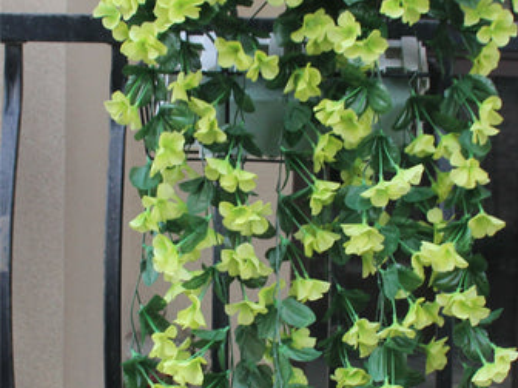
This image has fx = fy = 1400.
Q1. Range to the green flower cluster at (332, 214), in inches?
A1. Approx. 62.8 in.

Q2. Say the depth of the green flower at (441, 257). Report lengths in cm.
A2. Approx. 148.9 cm.

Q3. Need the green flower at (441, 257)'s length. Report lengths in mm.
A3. Approx. 54 mm.

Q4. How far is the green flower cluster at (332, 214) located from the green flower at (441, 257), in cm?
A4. Approx. 16.2 cm.

